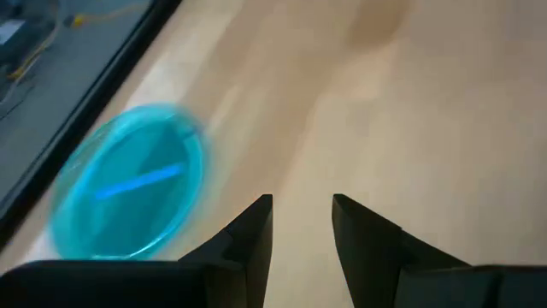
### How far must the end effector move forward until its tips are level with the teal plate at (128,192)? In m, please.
0.133 m

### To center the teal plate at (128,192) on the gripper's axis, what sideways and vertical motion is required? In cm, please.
left 14.8 cm, down 6.4 cm

